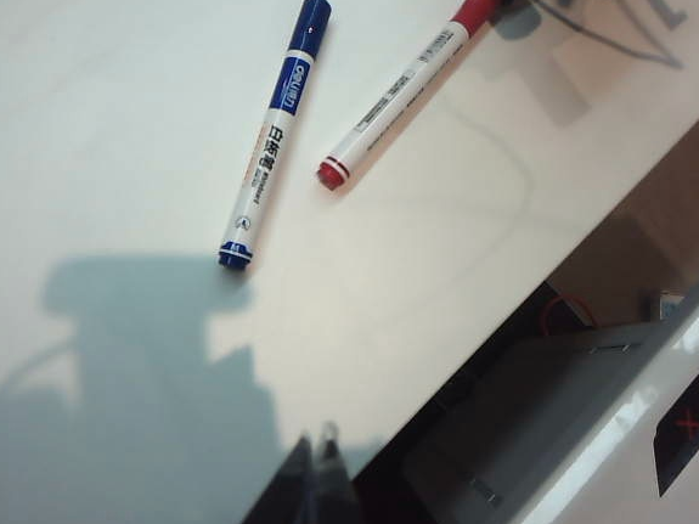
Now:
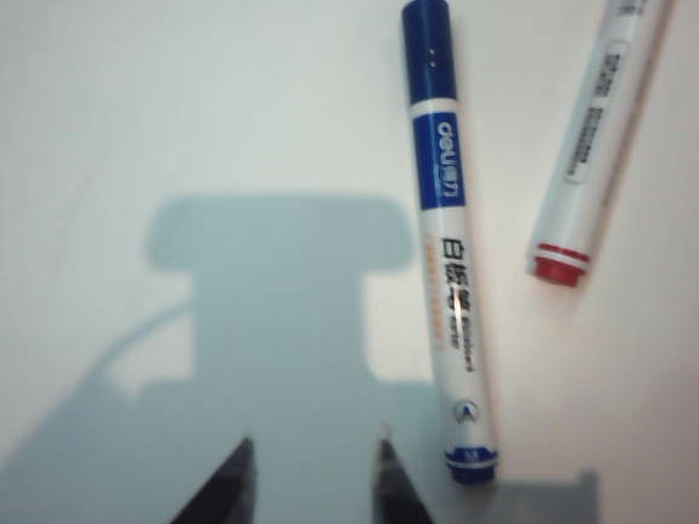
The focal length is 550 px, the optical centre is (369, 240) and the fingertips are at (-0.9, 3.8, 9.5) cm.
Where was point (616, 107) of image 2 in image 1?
[395, 102]
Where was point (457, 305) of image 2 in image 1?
[264, 165]
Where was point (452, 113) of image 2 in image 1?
[308, 64]
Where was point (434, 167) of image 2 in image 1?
[286, 87]
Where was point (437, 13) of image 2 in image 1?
[322, 7]
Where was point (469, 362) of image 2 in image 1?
[257, 198]
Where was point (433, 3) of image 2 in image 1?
[322, 1]
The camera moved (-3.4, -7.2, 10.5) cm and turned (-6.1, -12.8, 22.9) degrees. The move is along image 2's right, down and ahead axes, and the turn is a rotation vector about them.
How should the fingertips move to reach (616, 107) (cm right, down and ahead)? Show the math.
Same point in image 1: (395, 102)
Lens distortion: small
With the camera's turn undone = (395, 102) rotated by (6.1, 12.8, -22.9) degrees = (449, 11)
Disparity in x = 449 - 616 = -167 px
Pixels from centre = 449 - 369 = 80 px
Depth = (focal length * move right - pixels from centre * move ahead) / disparity = (550 * (-3.4) - 80 * 10.5) / (-167) = (-1870 - 840) / (-167) = -2710 / (-167) = 16.2 cm
Right of the camera = (x - centre x) * depth / focal length = (616 - 369) * 16.2 / 550 = 7.3 cm
Down from the camera = (y - centre y) * depth / focal length = (107 - 240) * 16.2 / 550 = -3.9 cm
From the fingertips = (right, down, depth) - fingertips = (7.3, -3.9, 16.2) - (-0.9, 3.8, 9.5) = (8.2, -7.7, 6.7) cm
Would closing now pinch that exact spot? no
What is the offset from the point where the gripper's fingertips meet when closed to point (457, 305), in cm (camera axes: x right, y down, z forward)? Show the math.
Same point in image 1: (264, 165)
Lens distortion: small
With the camera's turn undone = (264, 165) rotated by (6.1, 12.8, -22.9) degrees = (352, 131)
Disparity in y = 131 - 305 = -174 px
Pixels from centre = 131 - 240 = -109 px
Depth = (focal length * move down - pixels from centre * move ahead) / disparity = (550 * (-7.2) - (-109) * 10.5) / (-174) = (-3960 - (-1144.5)) / (-174) = -2815.5 / (-174) = 16.2 cm
Right of the camera = (x - centre x) * depth / focal length = (457 - 369) * 16.2 / 550 = 2.6 cm
Down from the camera = (y - centre y) * depth / focal length = (305 - 240) * 16.2 / 550 = 1.9 cm
From the fingertips = (right, down, depth) - fingertips = (2.6, 1.9, 16.2) - (-0.9, 3.8, 9.5) = (3.5, -1.9, 6.7) cm
Would closing now pinch that exact spot? no
